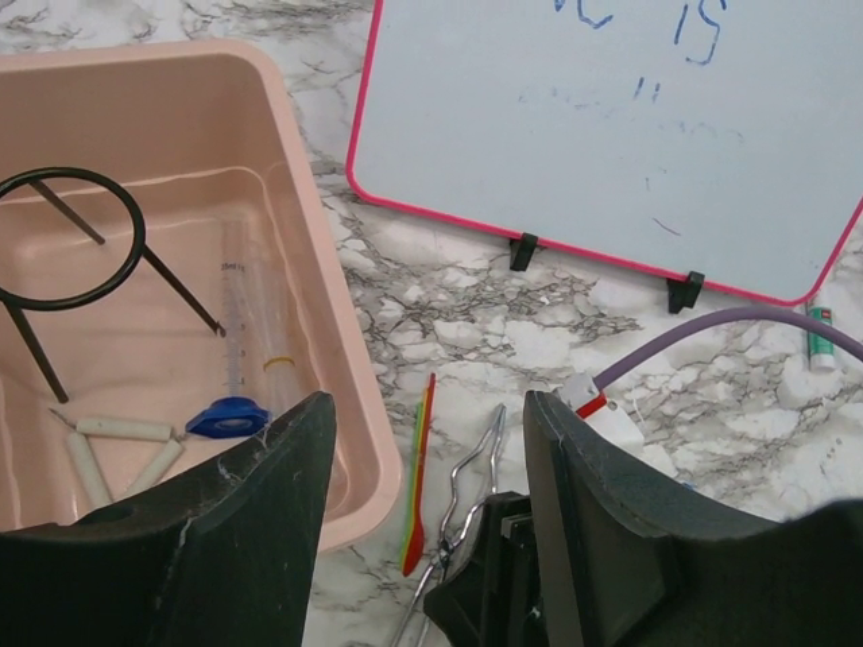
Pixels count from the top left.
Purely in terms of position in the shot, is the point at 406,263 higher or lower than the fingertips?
higher
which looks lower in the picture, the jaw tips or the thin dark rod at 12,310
the jaw tips
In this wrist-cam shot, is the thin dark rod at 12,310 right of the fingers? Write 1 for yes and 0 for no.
0
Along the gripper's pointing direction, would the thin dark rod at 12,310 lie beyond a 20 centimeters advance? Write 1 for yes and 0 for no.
0
